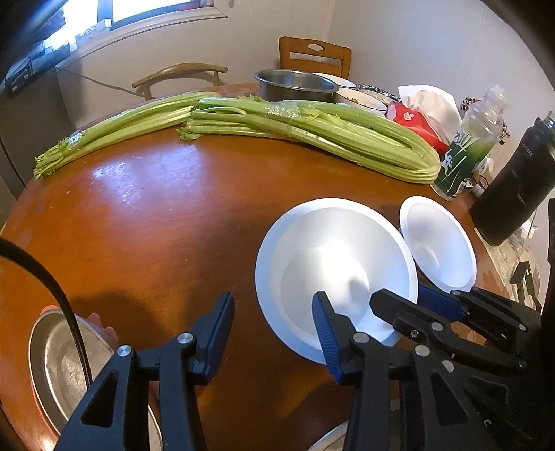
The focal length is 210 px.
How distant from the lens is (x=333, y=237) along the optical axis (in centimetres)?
16.7

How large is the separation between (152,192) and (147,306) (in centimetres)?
13.3

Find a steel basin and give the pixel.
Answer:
[62, 364]

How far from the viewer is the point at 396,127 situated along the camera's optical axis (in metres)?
0.233

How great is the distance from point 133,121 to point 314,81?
0.366 m

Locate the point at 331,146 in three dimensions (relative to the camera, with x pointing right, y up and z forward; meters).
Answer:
(0.076, 0.129, 0.260)

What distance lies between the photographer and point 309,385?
0.132 meters

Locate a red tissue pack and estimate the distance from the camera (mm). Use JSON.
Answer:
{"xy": [416, 121], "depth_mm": 267}

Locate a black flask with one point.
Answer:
[513,194]

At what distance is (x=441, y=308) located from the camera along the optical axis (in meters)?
0.105

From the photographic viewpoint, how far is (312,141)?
0.858 ft

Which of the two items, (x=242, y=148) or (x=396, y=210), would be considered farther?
(x=242, y=148)

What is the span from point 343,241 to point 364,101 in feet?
1.276

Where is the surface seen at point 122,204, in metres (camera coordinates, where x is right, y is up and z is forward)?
(-0.180, 0.044, 0.199)

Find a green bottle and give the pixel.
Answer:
(468, 149)

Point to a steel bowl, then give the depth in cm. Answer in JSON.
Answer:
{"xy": [295, 83], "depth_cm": 35.3}

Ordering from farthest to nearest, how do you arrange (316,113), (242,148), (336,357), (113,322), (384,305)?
1. (242,148)
2. (316,113)
3. (113,322)
4. (384,305)
5. (336,357)

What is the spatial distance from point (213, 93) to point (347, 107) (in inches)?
8.47

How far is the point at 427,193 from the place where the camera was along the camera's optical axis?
0.275 metres

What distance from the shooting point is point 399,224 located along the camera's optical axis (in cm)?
22.8

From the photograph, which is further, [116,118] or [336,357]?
[116,118]

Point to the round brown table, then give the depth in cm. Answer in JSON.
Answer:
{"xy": [156, 225], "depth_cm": 19.0}

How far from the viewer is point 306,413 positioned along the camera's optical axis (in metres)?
0.119
